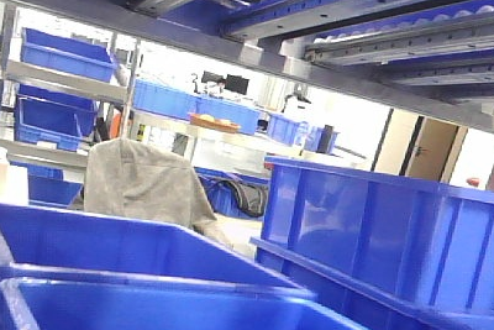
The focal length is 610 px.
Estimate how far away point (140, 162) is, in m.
2.17
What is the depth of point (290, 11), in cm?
77.1
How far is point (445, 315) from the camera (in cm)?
71.4
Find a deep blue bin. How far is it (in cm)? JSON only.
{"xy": [450, 249], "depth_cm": 74.5}
